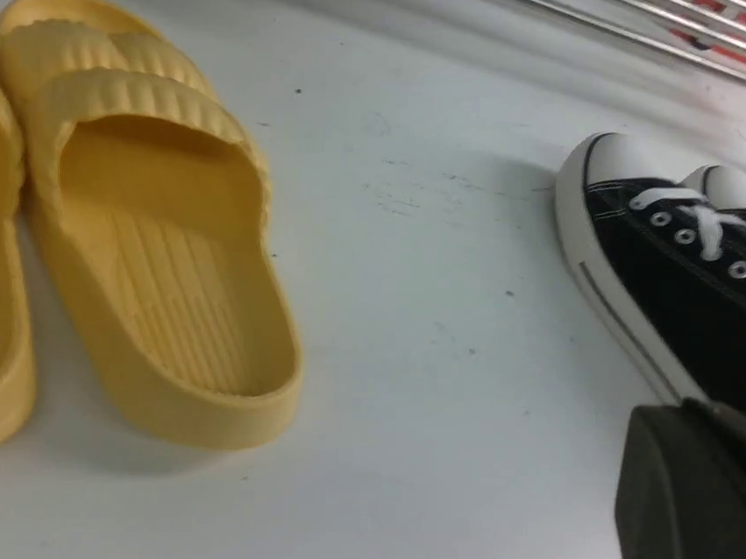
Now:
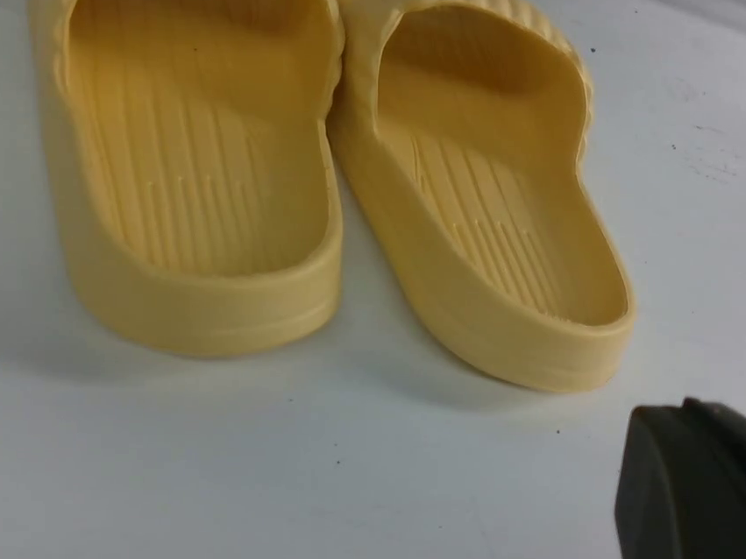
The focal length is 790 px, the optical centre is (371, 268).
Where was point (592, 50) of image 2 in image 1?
[297, 91]
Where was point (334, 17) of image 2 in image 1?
[7, 129]
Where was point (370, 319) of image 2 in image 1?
[69, 405]
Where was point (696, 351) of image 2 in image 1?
[367, 383]
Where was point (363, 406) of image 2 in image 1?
[60, 492]
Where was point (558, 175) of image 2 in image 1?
[247, 242]
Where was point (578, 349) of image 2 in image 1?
[249, 417]
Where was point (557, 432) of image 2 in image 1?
[240, 481]
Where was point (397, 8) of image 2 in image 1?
[67, 120]
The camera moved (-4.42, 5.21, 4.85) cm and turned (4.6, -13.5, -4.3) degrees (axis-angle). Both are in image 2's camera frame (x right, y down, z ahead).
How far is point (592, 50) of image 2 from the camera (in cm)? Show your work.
Match in image 1: (297, 91)
Lens distortion: small
Without the rotation = (297, 91) rotated by (-4.6, 13.5, 4.3) degrees = (495, 158)
Parallax in y = 158 - 50 = 108 px
Pixels from centre = 158 - 268 = -110 px
Depth = (focal length × move down - pixels from centre × move ahead) / parallax = (790 × 5.21 - (-110) × 4.85) / 108 = (4115.9 - (-533.5)) / 108 = 4649.4 / 108 = 43.0 cm
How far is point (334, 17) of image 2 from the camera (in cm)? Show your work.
Match in image 1: (7, 129)
Lens distortion: small
Without the rotation = (7, 129) rotated by (-4.6, 13.5, 4.3) degrees = (225, 184)
Parallax in y = 184 - 17 = 167 px
Pixels from centre = 184 - 268 = -84 px
Depth = (focal length × move down - pixels from centre × move ahead) / parallax = (790 × 5.21 - (-84) × 4.85) / 167 = (4115.9 - (-407.4)) / 167 = 4523.3 / 167 = 27.1 cm
